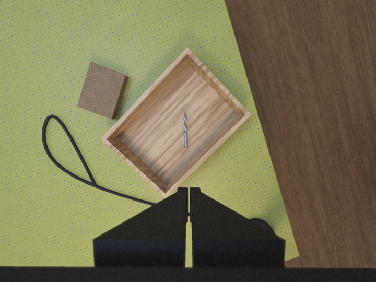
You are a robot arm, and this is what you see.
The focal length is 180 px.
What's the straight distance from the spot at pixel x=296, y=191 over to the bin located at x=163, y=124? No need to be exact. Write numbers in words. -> One hundred twenty-five centimetres.
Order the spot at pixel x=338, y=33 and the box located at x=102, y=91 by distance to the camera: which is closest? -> The box located at x=102, y=91.
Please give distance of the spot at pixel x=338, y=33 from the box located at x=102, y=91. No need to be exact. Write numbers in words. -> One hundred forty-eight centimetres.
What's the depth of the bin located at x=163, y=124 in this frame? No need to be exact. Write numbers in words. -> Thirty-nine centimetres.
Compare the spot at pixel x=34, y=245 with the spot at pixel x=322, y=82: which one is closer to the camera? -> The spot at pixel x=34, y=245.
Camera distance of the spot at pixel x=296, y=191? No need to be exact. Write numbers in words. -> One hundred twenty-five centimetres.
